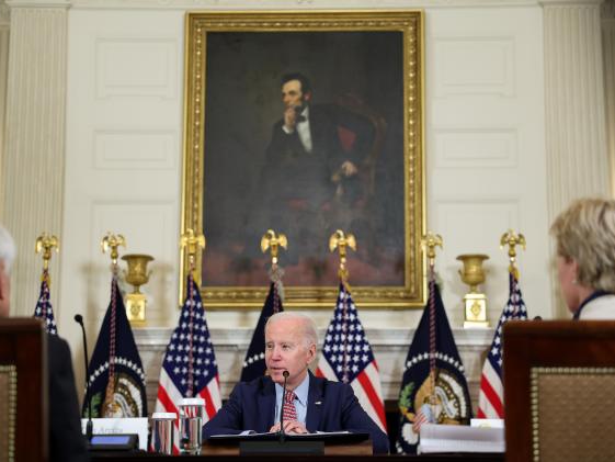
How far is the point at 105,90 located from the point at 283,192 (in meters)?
1.52

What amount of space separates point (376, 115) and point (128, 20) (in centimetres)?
198

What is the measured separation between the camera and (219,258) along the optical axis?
7.18m

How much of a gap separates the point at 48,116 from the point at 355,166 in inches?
88.7

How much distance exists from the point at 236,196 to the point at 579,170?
2.43 meters

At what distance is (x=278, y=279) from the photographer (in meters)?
6.79

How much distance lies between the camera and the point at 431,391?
21.3ft

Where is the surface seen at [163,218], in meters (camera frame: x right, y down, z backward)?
(-1.02, -0.09, -7.26)

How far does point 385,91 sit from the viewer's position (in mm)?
7392

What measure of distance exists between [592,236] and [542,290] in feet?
14.7

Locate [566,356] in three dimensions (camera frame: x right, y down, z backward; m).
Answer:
(0.58, 0.28, -2.31)

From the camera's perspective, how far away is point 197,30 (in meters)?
7.48

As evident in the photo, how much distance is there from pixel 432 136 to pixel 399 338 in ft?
4.94

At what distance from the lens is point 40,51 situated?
295 inches

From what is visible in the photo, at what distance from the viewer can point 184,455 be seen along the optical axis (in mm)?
2806

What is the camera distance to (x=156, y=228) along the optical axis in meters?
7.24

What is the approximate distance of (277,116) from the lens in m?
7.37

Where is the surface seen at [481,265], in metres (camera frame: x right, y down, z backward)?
(1.18, 0.23, -6.91)
